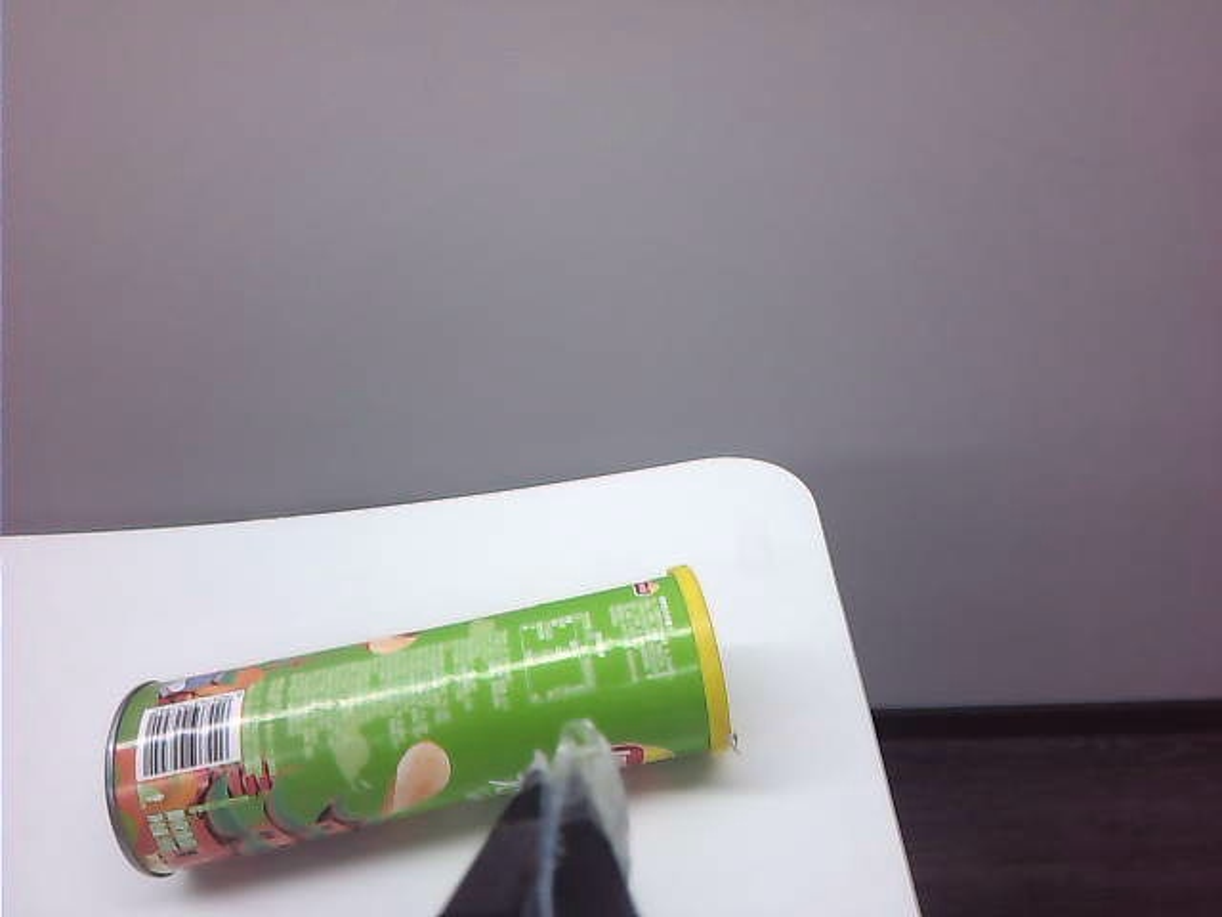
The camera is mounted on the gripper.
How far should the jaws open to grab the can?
6.0 centimeters
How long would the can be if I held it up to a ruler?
20.6 centimeters
